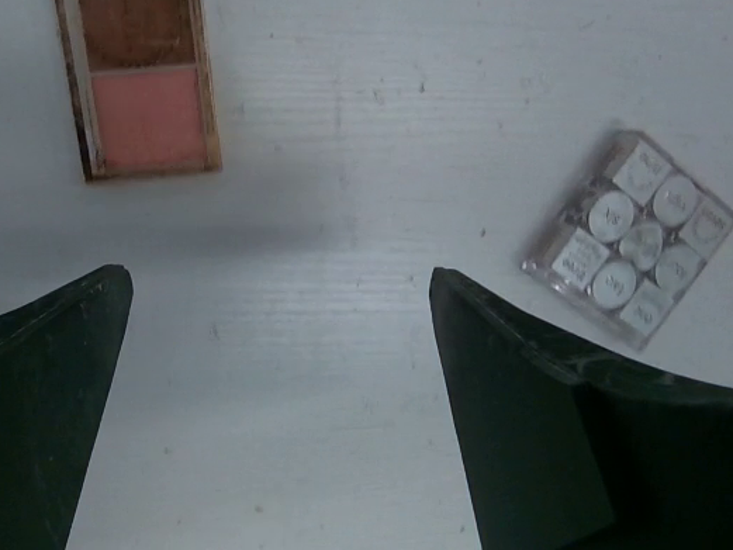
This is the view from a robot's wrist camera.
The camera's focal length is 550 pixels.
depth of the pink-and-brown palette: 17.7 centimetres
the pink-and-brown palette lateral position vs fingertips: 4.8 centimetres to the left
